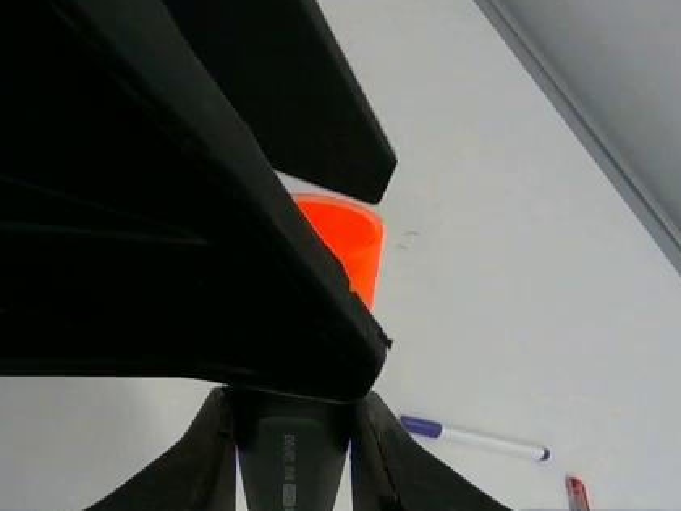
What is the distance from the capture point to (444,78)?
0.64 m

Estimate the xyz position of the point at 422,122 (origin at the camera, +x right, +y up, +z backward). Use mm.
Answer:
(77, 124, -614)

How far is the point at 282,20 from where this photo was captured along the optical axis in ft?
0.44

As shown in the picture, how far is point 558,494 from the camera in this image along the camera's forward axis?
1.633ft

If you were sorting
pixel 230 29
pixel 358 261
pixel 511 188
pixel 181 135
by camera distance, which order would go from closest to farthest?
pixel 181 135, pixel 358 261, pixel 230 29, pixel 511 188

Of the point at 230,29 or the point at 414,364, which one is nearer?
the point at 230,29

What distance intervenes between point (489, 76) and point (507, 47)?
0.161 feet

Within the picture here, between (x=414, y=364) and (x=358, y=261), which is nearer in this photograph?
(x=358, y=261)

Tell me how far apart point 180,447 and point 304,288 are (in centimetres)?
3.8

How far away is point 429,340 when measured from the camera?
1.723 ft

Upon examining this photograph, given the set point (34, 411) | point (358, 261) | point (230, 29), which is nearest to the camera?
point (358, 261)

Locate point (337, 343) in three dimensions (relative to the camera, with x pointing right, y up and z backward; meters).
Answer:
(-0.001, -0.013, -0.095)

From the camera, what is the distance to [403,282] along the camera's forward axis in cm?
54.1

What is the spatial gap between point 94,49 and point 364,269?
0.06 metres

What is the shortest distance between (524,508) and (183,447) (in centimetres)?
45.1

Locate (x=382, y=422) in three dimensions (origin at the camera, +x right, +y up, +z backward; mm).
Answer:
(8, -31, -118)

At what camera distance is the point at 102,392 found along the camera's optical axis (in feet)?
1.47

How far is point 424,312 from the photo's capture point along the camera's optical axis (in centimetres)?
53.4

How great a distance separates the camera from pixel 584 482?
50.6cm

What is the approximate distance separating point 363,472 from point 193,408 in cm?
37.9

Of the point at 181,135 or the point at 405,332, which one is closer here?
the point at 181,135

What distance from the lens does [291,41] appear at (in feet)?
0.45

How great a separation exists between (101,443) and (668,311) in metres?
0.50
